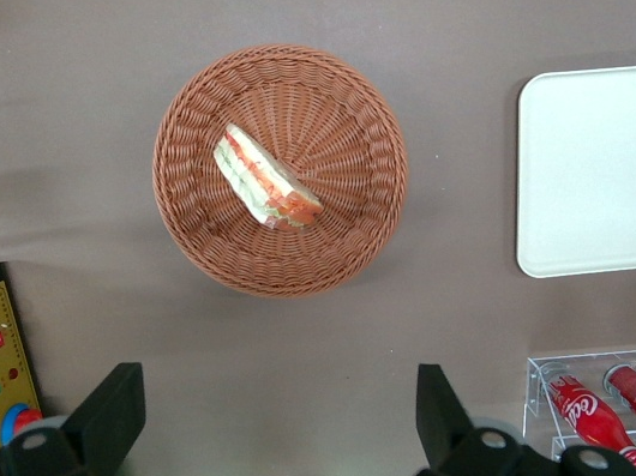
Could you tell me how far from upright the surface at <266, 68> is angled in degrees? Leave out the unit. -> 30
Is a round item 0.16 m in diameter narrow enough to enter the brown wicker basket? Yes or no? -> Yes
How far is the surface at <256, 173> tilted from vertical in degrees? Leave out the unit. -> 39
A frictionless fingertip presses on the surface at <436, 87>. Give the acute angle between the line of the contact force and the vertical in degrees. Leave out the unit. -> 0
